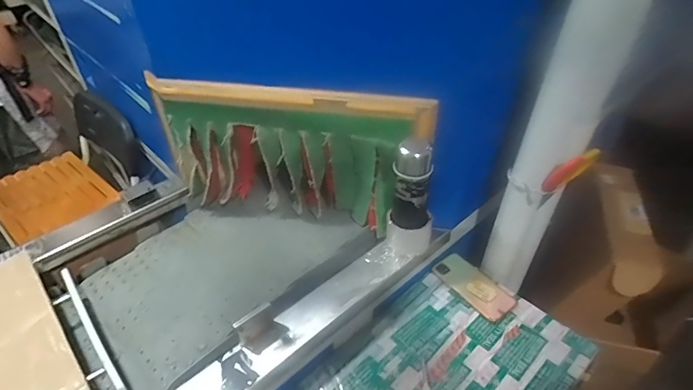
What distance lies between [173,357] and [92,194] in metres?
0.699

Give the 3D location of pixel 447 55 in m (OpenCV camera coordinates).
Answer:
(0.142, -0.197, 0.604)

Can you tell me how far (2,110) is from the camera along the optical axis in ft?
4.634

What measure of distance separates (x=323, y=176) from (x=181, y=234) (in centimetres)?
35.6

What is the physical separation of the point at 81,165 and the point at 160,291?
28.03 inches

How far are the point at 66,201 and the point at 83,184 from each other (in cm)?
7.3

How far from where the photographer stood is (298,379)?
0.742m

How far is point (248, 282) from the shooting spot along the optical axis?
0.857 metres

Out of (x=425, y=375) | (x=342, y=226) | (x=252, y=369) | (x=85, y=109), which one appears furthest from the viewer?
(x=85, y=109)

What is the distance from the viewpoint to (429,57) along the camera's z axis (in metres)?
0.615

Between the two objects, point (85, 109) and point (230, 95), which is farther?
point (85, 109)

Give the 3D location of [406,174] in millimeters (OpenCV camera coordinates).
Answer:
(103, -35, 734)

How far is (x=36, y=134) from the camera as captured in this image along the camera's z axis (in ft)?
5.004

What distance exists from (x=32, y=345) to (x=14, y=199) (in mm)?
725

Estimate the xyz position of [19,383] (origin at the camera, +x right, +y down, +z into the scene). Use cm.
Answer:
(-50.2, 29.0, 66.0)

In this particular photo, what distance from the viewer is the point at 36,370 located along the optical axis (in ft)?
2.221

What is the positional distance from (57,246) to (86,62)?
68.6cm

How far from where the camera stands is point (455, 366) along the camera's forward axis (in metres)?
0.749

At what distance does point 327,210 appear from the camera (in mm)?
981

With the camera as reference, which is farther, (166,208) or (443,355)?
(166,208)

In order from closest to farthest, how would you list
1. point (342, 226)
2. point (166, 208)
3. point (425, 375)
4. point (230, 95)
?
point (425, 375), point (230, 95), point (342, 226), point (166, 208)

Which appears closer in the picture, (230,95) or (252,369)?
(252,369)

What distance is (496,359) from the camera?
0.752m
